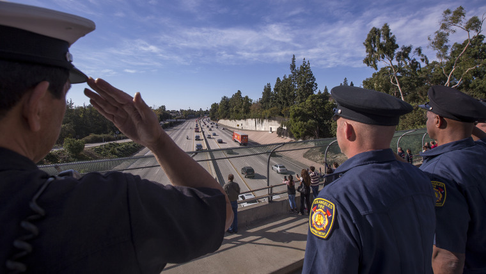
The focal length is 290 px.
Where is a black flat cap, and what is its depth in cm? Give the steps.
Pixel: (368, 105)
Endpoints: (332, 97), (410, 111)
Size in pixels = √((410 - 332)² + (111 - 97)²) = 79 px
Real size ≈ 29.2 cm
Depth = focal length · real size / size in pixels = 290 · 29.2 / 79 = 107.2 cm
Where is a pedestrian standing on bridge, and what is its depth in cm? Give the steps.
Pixel: (370, 196)
Endpoints: (369, 89), (371, 273)
Size in pixels = √((371 - 369)² + (273 - 89)²) = 184 px
Real size ≈ 61.1 cm
Depth = focal length · real size / size in pixels = 290 · 61.1 / 184 = 96.3 cm
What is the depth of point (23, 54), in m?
0.662
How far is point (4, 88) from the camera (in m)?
0.649
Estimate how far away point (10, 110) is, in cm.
65.8
